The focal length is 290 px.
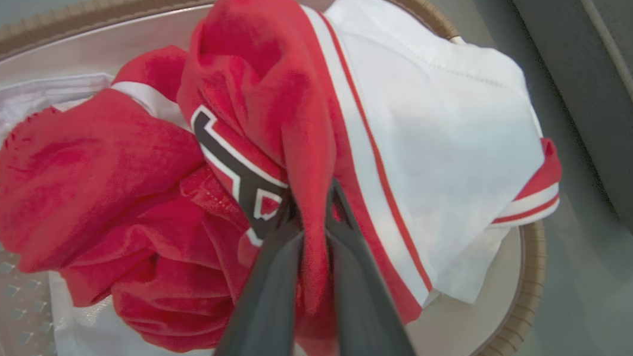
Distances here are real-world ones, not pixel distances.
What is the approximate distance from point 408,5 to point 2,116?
0.750 ft

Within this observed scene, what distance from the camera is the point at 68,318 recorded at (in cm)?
16.2

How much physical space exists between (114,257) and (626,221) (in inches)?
20.11

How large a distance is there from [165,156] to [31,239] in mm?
66

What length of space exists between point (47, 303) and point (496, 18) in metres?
0.558

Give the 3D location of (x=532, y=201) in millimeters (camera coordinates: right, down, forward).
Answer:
(105, 11, 143)

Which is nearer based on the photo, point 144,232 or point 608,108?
point 144,232

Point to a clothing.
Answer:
(258, 71)

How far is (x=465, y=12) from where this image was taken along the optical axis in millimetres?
384

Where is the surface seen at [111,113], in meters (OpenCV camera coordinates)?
(-0.089, -0.028, 0.122)

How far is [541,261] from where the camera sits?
16.4cm

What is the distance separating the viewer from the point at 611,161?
0.326m

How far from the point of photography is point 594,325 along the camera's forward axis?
36.1cm

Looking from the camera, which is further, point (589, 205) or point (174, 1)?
point (589, 205)

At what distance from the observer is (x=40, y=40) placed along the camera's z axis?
0.405 ft

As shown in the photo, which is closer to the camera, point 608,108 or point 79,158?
point 79,158

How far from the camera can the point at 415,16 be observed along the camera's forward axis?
17.7 cm

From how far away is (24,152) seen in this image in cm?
12.3
